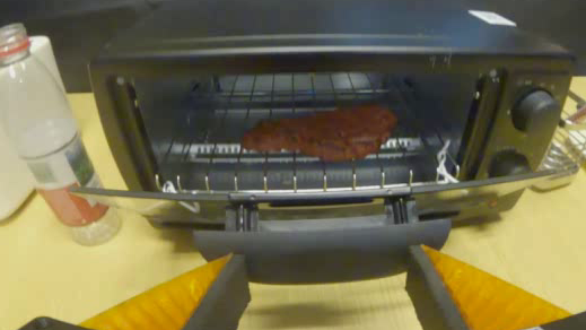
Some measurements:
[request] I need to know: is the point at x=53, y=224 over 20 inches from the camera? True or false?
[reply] false
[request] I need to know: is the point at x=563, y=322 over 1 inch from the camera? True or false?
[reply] true
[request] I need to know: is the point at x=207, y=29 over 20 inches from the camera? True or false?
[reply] false
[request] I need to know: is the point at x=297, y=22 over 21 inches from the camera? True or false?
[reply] false
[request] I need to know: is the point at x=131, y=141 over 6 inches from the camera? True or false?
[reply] true
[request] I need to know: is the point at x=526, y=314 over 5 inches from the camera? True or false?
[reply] false
